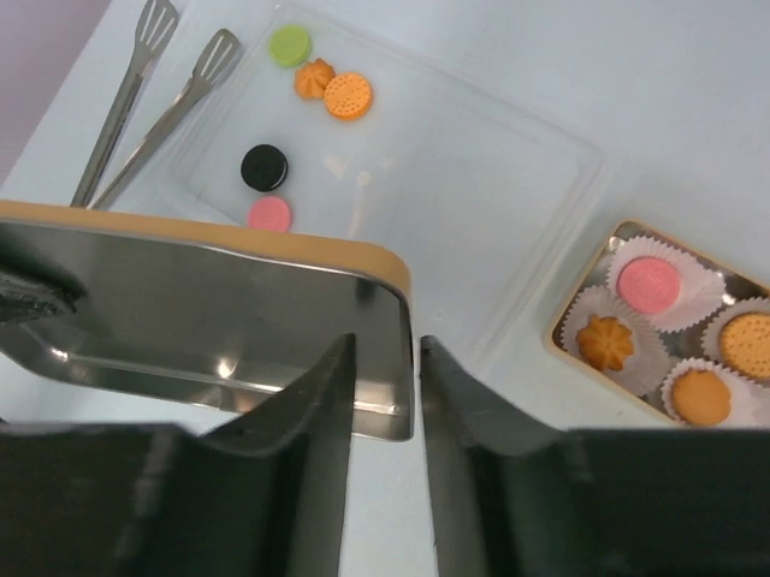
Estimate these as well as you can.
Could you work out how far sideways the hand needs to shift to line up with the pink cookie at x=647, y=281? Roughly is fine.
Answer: 21 centimetres right
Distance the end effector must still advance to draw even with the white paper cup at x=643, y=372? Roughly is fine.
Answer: 9 centimetres
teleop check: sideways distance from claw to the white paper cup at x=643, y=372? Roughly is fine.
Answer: 19 centimetres right
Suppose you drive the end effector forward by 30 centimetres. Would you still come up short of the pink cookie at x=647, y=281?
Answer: No
